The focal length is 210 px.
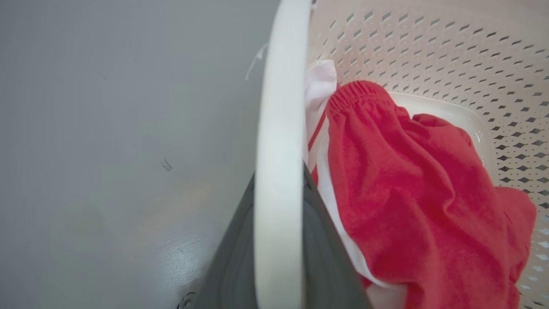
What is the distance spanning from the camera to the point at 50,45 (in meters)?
0.323
